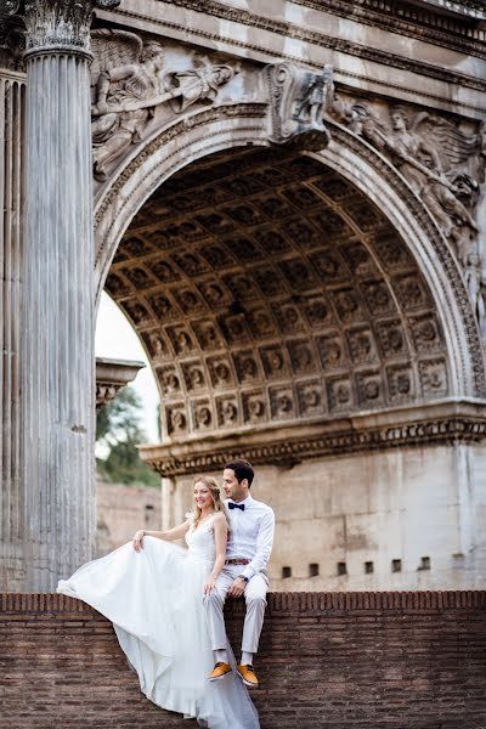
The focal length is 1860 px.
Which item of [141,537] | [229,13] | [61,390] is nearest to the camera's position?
[141,537]

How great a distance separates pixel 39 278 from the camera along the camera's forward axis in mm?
21078

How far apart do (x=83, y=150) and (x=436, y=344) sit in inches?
308

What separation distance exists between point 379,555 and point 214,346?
15.6 feet

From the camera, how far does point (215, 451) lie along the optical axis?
30297 mm

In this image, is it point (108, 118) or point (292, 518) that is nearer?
point (108, 118)

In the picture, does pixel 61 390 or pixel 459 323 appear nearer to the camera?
pixel 61 390

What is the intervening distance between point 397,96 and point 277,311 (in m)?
4.24

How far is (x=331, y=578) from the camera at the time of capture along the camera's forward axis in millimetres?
28297

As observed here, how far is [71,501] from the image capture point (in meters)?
20.4

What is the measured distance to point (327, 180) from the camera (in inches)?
1037

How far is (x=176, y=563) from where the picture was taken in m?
16.7

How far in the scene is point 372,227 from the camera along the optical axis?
2711 centimetres

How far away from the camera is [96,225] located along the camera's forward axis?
22781 millimetres

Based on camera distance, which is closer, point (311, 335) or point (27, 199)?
point (27, 199)

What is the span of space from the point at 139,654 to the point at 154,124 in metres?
9.13

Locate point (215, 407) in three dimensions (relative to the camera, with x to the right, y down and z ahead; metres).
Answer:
(-0.45, 0.71, 30.50)

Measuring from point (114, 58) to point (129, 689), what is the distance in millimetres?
9577

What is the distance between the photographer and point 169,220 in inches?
1094

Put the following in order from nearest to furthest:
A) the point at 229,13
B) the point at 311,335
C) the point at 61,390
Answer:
the point at 61,390 → the point at 229,13 → the point at 311,335

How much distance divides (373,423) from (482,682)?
10.4 m

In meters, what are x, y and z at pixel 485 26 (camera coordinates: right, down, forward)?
(3.61, -5.04, 27.66)

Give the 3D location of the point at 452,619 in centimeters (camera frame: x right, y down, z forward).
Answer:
(201, 244, 1777)
